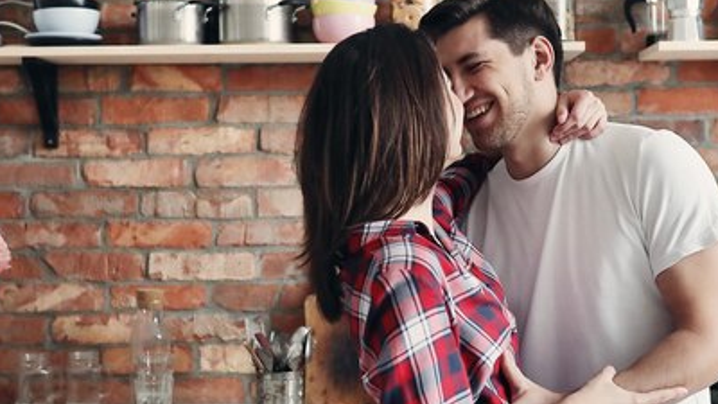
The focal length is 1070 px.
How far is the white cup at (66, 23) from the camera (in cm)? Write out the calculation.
Endpoints: (32, 18), (99, 21)
Actual span ≈ 15.5 cm
Span in pixels = √((99 - 32)² + (21 - 18)²) = 67 px
Distance = focal length · actual span / span in pixels = 1070 · 15.5 / 67 = 247.5 cm
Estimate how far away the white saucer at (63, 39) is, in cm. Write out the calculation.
Endpoints: (24, 38), (102, 38)
Actual span ≈ 18.0 cm
Span in pixels = 102 - 24 = 78 px
Distance = focal length · actual span / span in pixels = 1070 · 18.0 / 78 = 246.9 cm
